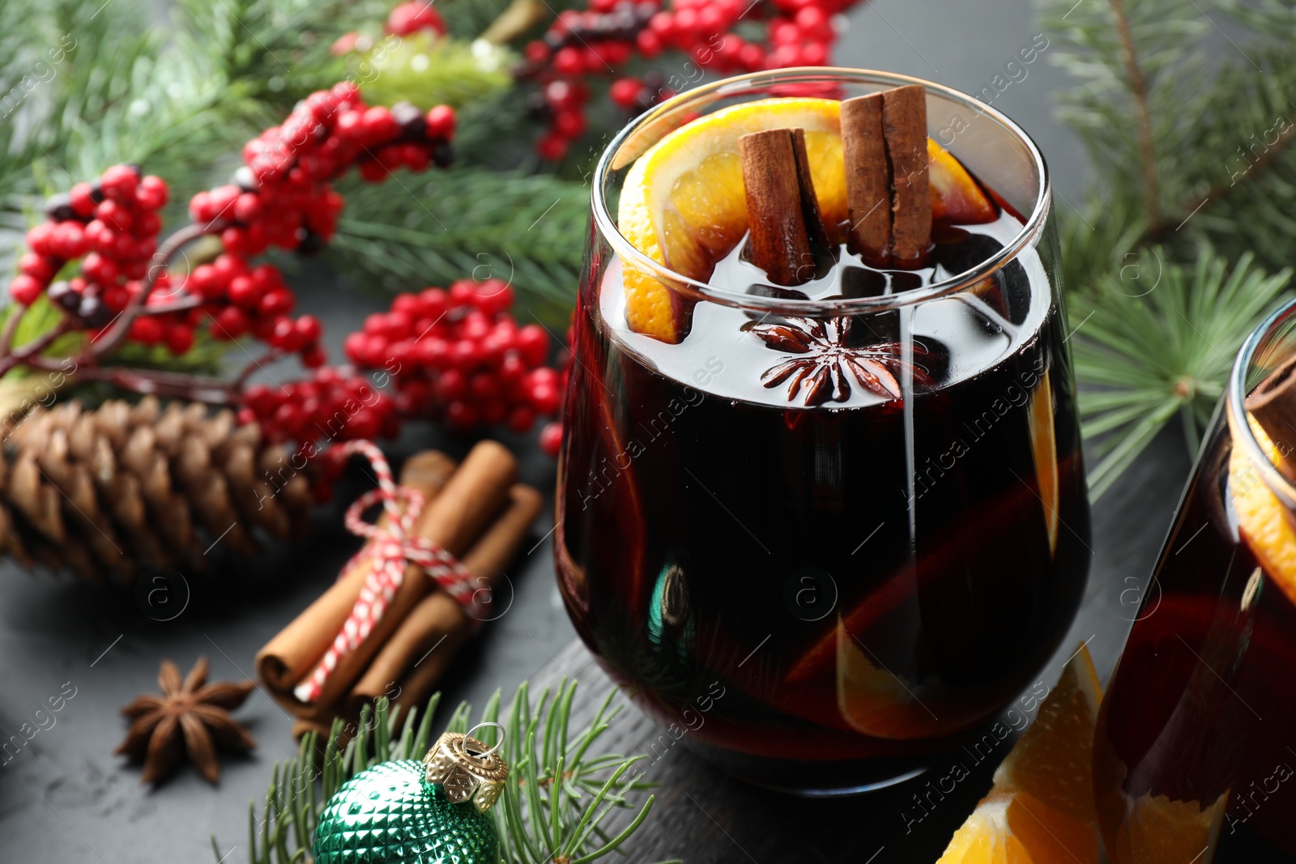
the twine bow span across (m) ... 0.026
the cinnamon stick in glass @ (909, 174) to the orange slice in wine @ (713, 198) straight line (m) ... 0.030
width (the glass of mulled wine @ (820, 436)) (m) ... 0.077
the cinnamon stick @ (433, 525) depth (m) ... 0.387
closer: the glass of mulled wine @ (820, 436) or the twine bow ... glass of mulled wine
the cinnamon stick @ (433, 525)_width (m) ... 0.014
